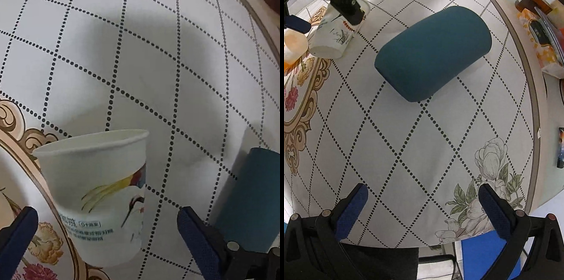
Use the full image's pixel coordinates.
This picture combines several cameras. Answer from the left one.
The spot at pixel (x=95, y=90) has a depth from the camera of 19 cm.
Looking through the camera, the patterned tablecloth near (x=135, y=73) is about 19 cm away.
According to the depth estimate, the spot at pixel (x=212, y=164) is 22 cm from the camera.
